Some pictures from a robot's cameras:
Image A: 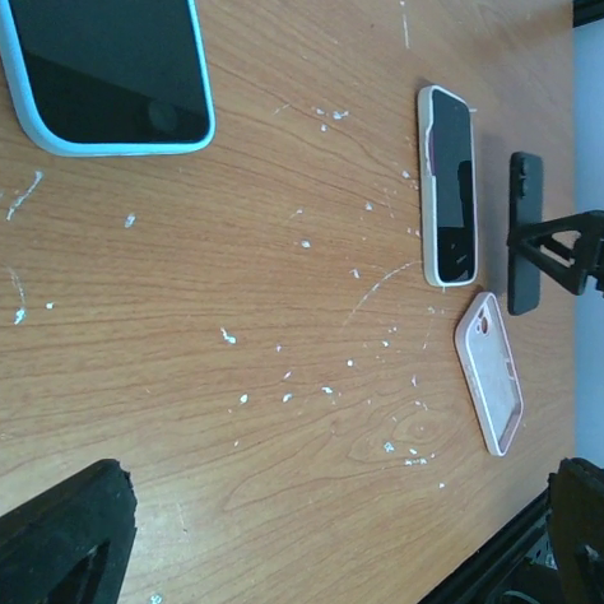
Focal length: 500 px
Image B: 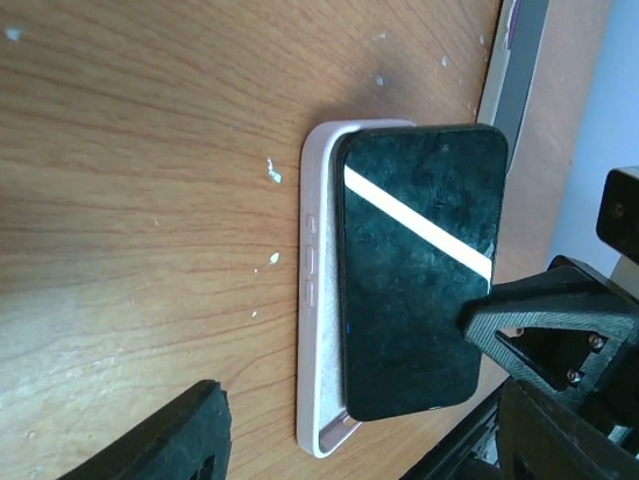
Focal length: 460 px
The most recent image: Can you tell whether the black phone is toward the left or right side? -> right
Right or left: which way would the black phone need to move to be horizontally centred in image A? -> left
